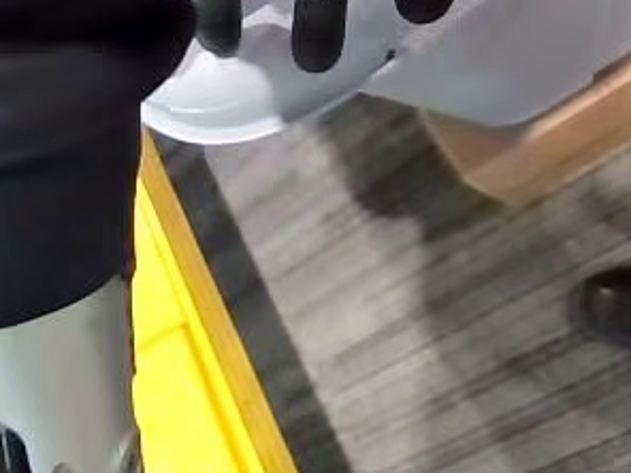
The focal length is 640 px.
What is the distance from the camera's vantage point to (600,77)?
416mm

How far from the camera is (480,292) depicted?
0.64 m

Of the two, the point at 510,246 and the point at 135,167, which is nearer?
the point at 135,167

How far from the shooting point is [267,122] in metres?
0.20

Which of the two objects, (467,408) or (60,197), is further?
(467,408)

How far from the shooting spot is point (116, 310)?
7.1 cm

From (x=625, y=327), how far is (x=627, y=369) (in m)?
0.04

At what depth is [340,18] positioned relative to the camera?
16.5 centimetres

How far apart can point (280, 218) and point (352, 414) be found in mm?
217

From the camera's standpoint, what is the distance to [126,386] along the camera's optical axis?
7.7 centimetres

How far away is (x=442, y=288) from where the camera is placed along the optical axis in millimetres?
651

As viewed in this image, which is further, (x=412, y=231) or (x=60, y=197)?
(x=412, y=231)

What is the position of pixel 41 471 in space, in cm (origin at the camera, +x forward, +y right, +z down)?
(7.0, -3.0, 2.6)

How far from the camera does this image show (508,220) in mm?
631

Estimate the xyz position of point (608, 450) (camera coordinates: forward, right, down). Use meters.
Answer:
(0.595, 0.239, 0.174)

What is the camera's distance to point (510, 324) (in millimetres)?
627

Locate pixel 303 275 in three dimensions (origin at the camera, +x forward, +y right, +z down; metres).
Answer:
(0.712, -0.013, 0.041)

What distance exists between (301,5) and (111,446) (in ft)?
0.40

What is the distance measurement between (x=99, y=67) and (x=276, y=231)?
26.68 inches

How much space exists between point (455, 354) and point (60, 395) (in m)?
0.60

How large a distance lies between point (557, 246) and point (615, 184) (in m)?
0.07
